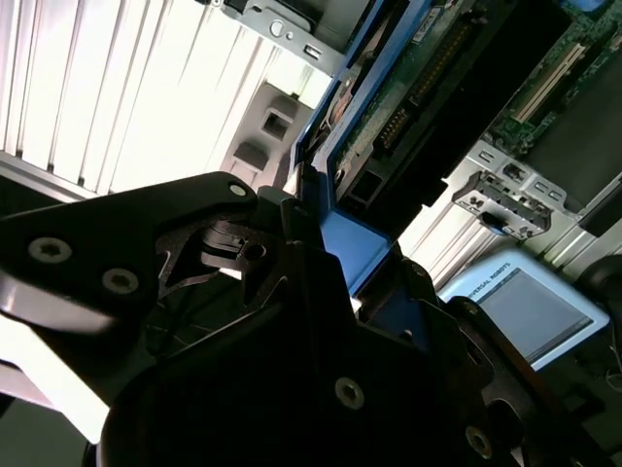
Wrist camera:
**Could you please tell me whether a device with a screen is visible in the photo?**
Yes, there is a device with a screen on the right side.

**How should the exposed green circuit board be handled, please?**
Gently, by its edges, avoiding static.

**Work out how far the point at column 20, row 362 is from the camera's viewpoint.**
6.8 cm

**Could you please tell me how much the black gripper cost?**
I can't tell its price from a photo.

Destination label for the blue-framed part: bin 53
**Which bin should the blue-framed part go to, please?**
Bin 53.

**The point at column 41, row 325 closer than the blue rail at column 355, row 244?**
yes

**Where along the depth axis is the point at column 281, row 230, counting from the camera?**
11.2 cm

